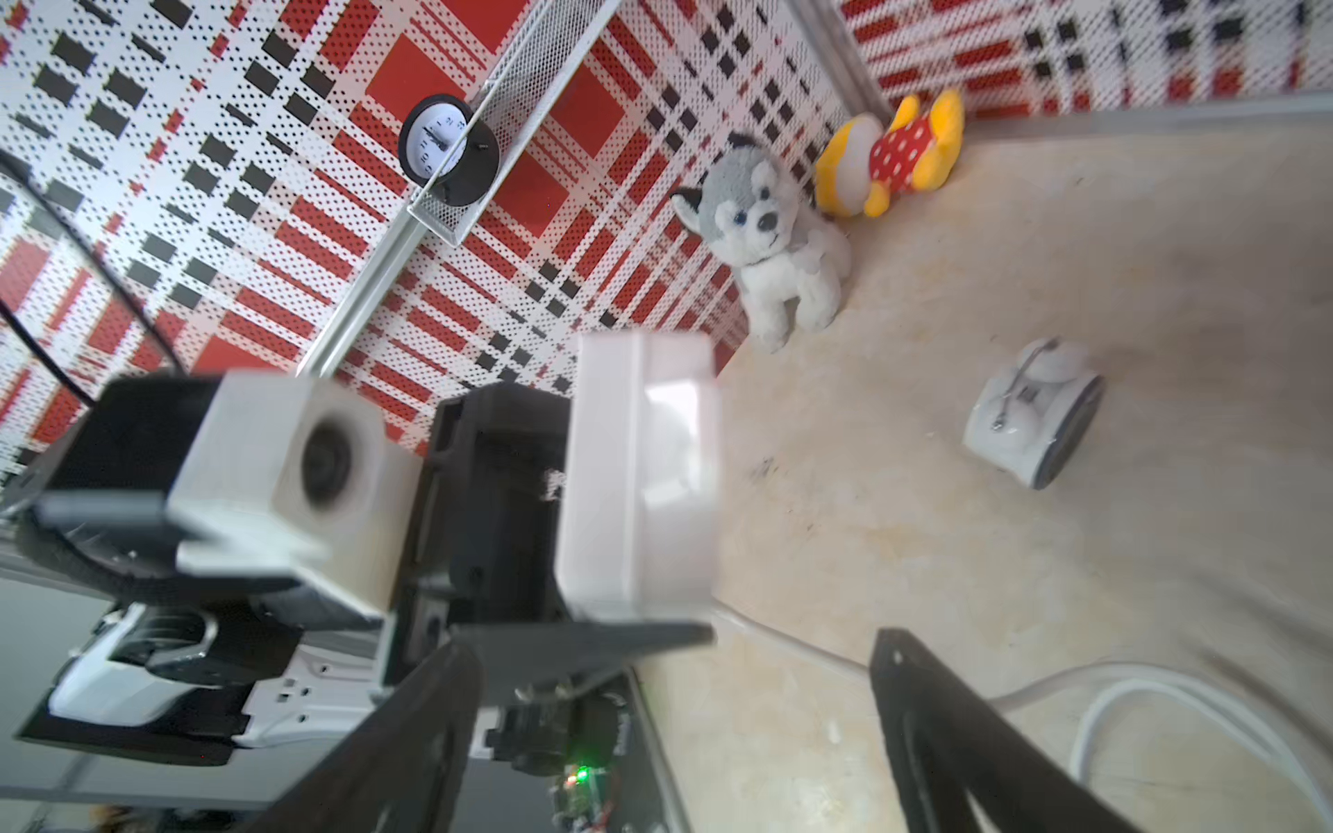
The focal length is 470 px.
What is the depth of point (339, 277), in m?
0.532
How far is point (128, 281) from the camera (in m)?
0.466
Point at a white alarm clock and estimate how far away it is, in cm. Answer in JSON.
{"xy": [432, 151], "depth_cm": 46.2}
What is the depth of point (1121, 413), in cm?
33.3
